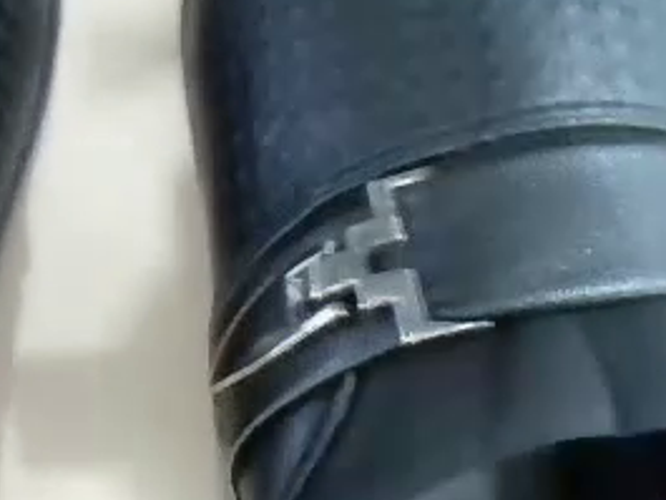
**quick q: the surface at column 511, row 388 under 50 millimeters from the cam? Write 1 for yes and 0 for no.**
0

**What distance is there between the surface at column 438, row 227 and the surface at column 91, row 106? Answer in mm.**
approx 103 millimeters

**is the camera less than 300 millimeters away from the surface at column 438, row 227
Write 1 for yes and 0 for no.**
1

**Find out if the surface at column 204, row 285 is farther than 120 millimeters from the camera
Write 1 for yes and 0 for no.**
1

